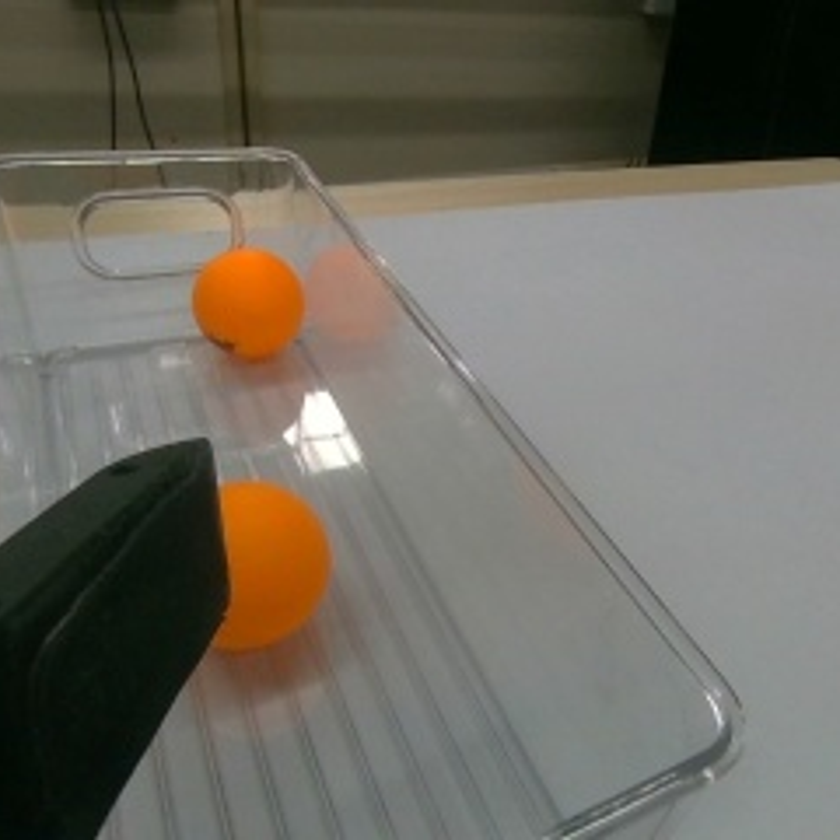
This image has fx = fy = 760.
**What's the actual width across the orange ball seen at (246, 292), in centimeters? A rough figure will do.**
Looks like 4 cm.

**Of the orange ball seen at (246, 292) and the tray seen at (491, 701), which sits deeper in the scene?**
The orange ball is further.

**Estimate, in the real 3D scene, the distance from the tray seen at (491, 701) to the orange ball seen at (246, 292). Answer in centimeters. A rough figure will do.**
Somewhere around 17 cm.

